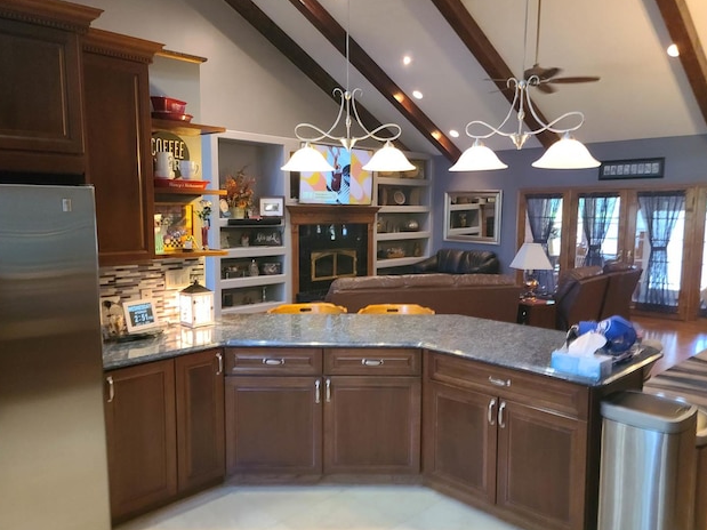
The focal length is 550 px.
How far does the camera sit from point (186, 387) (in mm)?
2982

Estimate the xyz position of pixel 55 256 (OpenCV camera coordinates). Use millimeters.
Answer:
(-1294, -37, 2387)

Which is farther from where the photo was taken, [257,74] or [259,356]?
[257,74]

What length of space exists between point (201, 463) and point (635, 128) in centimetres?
756

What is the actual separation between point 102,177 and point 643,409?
113 inches

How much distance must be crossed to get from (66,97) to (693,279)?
27.1 ft

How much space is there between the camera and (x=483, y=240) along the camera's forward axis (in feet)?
33.7

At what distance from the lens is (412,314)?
12.8ft

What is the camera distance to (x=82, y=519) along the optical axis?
101 inches

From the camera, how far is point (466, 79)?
26.4ft

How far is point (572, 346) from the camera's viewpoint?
8.59 feet

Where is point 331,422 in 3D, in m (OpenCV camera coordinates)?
(-0.13, 0.91, 3.18)

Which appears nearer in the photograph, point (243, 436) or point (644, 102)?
point (243, 436)

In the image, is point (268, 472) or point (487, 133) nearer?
point (268, 472)

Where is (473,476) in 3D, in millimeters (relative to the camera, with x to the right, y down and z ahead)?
(643, 1137, 2965)

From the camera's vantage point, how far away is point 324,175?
8.76 meters

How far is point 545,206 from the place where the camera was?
30.8ft

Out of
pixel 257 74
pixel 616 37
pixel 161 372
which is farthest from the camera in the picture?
pixel 257 74

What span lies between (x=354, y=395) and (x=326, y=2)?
19.9 feet

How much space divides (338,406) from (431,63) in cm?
616

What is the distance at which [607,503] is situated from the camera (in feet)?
8.25

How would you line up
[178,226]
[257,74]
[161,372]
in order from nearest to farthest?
[161,372] → [178,226] → [257,74]

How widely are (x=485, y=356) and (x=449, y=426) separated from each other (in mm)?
497
